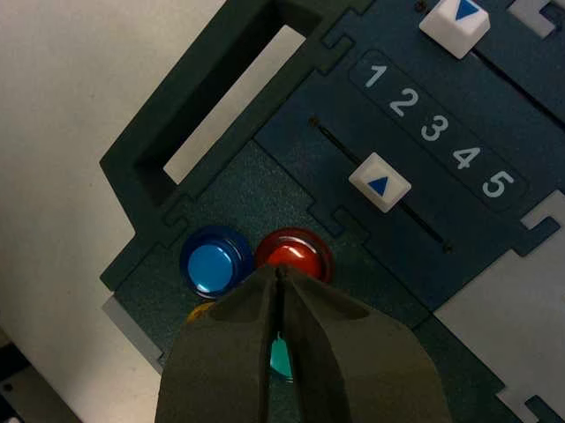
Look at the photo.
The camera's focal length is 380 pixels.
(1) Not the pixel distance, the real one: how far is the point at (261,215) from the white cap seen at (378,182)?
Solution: 4.9 centimetres
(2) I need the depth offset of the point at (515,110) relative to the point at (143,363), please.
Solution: Something like -12.8 centimetres.
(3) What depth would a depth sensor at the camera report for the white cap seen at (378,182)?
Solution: About 13.3 centimetres.
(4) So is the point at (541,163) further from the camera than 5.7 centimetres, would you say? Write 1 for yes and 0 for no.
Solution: 1
